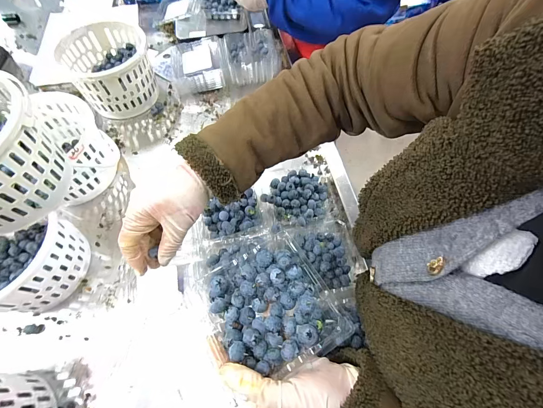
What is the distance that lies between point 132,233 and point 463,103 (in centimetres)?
29.2

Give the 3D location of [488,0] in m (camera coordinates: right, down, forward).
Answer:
(0.153, -0.143, 0.196)

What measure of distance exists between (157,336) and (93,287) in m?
0.134

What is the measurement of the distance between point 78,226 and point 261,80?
0.478 m

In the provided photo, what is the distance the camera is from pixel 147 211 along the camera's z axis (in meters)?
0.263

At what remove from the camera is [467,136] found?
0.623 feet

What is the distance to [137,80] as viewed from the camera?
55.9cm

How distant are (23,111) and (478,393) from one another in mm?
476

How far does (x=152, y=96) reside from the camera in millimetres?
615

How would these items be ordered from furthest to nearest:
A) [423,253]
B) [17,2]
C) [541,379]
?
1. [17,2]
2. [423,253]
3. [541,379]

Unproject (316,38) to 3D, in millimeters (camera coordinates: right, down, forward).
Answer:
(95, -350, 591)

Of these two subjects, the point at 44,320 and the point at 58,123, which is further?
the point at 58,123

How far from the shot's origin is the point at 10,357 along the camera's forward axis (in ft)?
1.314

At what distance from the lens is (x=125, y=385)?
0.389 m

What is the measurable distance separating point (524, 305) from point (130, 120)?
0.676 meters

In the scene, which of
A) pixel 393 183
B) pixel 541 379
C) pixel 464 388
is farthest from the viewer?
pixel 393 183

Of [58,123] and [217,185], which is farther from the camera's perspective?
[58,123]

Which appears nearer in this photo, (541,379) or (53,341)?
(541,379)

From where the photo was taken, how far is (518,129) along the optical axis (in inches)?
6.51

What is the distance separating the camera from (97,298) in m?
0.436

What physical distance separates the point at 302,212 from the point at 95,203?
0.382m

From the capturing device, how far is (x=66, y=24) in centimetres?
76.3

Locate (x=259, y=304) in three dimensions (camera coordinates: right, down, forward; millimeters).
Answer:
(-12, 98, 273)
